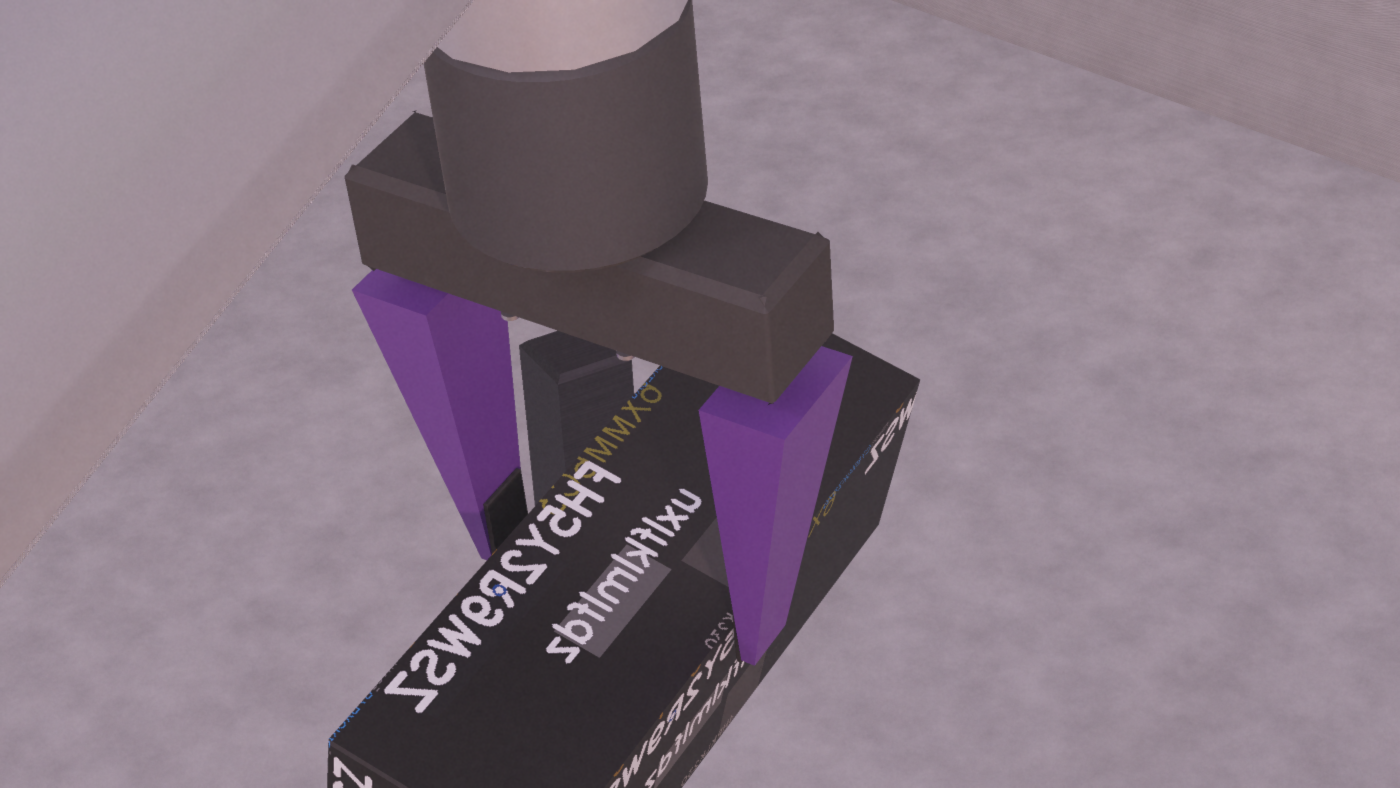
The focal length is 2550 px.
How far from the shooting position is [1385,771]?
89.44 inches

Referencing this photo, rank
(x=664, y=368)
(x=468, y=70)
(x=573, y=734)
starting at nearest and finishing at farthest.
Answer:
(x=468, y=70) < (x=573, y=734) < (x=664, y=368)

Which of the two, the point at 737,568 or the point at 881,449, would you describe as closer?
the point at 737,568

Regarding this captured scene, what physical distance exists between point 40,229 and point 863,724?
2.127 m

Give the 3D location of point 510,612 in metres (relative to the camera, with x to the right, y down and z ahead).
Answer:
(-0.049, 0.057, 0.661)

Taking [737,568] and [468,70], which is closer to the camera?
[468,70]

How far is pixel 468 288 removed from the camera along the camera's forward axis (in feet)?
2.063

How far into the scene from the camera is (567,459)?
1.510m

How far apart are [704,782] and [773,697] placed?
13.3 centimetres

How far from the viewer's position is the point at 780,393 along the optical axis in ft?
1.956

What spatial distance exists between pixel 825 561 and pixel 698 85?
19.8 cm

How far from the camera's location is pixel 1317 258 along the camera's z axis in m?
3.026

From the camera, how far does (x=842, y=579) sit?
2544mm

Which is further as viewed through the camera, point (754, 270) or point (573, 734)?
point (573, 734)

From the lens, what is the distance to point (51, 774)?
2351mm

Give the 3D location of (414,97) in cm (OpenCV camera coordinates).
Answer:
(-39.2, -40.7, 349.9)

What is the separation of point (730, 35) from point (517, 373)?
0.909 metres

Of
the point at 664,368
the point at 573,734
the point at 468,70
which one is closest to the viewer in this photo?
the point at 468,70

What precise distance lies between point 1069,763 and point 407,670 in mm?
1724

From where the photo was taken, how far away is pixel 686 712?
0.671 metres

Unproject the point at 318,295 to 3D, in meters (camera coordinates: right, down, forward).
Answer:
(-0.458, -0.118, 3.060)

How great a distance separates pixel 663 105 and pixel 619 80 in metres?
0.016

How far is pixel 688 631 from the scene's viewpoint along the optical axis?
665 millimetres
